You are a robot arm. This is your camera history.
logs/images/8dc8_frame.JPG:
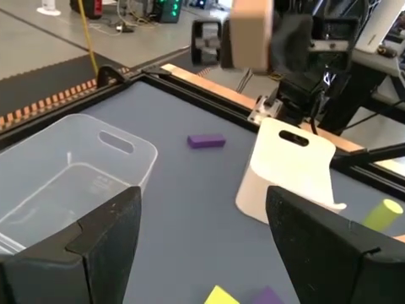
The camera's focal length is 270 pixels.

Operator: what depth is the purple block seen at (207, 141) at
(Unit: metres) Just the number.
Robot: 0.529
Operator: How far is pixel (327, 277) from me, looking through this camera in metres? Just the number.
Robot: 0.072
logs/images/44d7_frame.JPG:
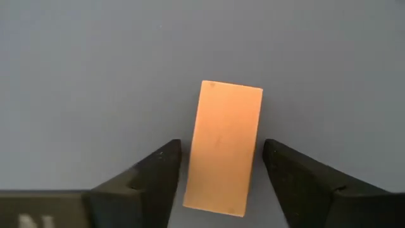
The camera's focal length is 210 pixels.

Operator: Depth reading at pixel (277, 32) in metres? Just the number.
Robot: 0.108
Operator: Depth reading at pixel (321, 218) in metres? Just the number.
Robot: 0.063
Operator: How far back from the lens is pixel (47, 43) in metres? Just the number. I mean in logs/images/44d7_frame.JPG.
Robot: 0.115
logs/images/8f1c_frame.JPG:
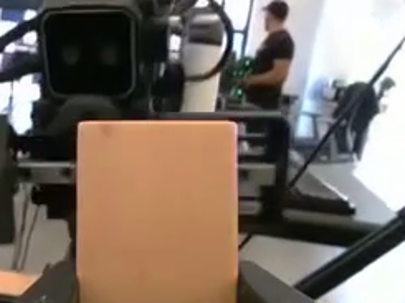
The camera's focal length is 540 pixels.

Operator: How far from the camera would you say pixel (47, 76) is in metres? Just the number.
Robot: 0.256
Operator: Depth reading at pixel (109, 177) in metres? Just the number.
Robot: 0.099
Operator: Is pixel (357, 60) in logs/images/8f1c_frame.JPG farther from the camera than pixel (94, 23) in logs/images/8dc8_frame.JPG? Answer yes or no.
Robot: Yes.
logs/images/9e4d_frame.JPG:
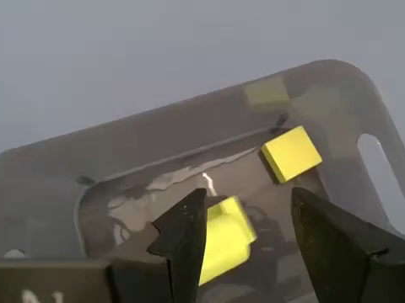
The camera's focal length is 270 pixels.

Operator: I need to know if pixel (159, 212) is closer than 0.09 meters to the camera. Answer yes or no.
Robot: No.
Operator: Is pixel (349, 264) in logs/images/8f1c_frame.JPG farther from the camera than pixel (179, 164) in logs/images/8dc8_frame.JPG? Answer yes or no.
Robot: Yes.
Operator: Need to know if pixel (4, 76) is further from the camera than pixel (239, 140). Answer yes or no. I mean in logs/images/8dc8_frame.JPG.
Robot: Yes.
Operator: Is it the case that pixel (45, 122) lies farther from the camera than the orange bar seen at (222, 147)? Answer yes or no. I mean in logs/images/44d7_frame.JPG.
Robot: Yes.
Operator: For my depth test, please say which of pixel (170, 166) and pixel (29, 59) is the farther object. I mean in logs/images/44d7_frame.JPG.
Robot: pixel (29, 59)
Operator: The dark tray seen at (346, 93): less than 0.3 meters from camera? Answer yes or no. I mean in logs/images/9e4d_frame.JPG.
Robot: Yes.
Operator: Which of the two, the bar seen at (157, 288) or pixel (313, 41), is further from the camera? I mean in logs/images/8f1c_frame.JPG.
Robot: pixel (313, 41)
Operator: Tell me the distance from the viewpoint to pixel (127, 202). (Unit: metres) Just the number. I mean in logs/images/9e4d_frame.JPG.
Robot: 0.200
